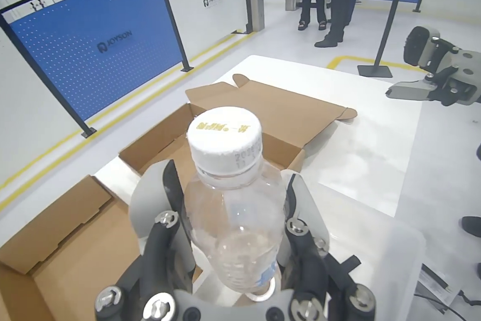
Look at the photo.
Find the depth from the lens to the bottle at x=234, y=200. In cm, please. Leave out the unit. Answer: 9.8
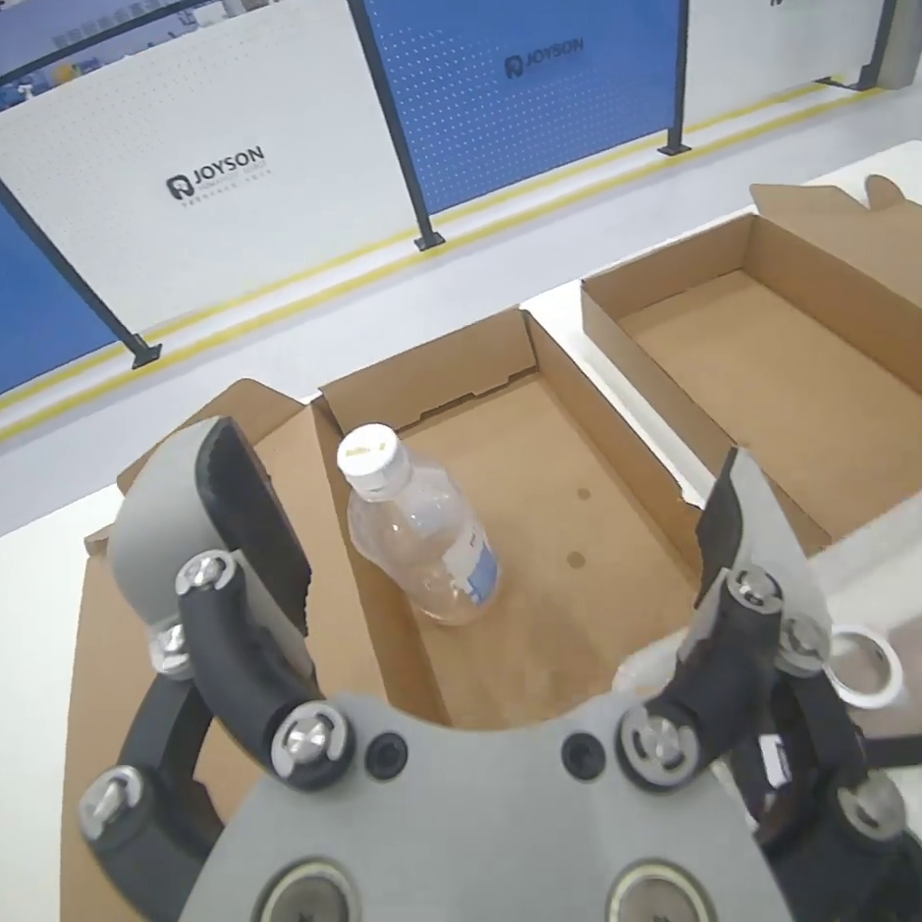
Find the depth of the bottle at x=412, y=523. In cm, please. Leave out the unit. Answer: 23.3
